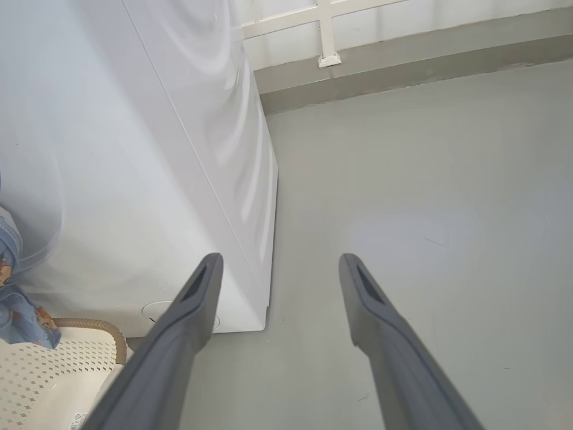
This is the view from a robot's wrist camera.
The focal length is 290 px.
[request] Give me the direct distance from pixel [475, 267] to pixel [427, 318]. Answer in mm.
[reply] 114
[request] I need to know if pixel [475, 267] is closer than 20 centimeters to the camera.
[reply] no
